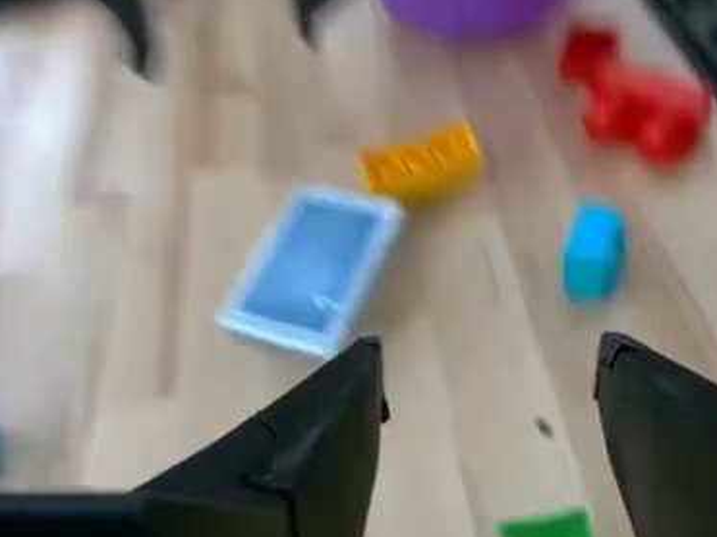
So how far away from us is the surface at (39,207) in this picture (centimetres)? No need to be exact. 43
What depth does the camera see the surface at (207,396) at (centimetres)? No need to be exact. 32
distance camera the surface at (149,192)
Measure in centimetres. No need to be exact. 41
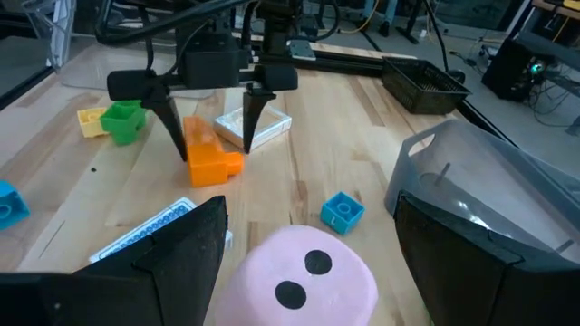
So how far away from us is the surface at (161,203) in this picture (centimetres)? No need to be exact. 30
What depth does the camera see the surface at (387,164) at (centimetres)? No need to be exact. 41
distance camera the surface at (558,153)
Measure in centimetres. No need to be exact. 222
